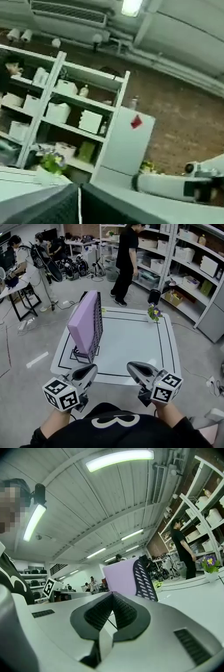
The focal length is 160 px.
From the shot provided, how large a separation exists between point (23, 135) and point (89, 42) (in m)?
2.15

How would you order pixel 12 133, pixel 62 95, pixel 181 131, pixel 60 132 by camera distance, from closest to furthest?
pixel 12 133, pixel 62 95, pixel 60 132, pixel 181 131

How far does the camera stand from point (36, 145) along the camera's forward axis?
192.0 centimetres

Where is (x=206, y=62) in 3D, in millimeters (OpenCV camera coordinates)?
(1917, -963, 2966)

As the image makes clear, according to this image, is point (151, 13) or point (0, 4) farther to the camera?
point (0, 4)

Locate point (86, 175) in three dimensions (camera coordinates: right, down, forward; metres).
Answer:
(-0.382, 1.006, 2.365)

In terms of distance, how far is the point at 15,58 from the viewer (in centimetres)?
146.4

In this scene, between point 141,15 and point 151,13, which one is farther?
point 141,15

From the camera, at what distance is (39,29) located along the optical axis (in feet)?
9.49

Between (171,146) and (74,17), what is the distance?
9.577ft

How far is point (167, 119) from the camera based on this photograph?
122.81 inches

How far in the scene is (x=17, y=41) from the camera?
2314 millimetres

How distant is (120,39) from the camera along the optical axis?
2655mm

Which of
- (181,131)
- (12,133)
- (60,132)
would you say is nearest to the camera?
(12,133)

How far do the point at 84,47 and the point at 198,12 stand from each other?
6.808 ft

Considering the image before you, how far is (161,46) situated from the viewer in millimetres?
2957

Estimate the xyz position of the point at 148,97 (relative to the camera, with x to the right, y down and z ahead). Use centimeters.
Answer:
(71.3, -28.0, 310.7)

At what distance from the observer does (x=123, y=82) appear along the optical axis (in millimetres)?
2277

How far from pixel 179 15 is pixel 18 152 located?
306.5 centimetres

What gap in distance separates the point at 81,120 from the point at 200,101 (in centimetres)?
256.2

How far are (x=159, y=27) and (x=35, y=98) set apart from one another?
230.2 centimetres

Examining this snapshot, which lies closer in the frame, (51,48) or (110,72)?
(110,72)

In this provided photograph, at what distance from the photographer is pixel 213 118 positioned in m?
3.28
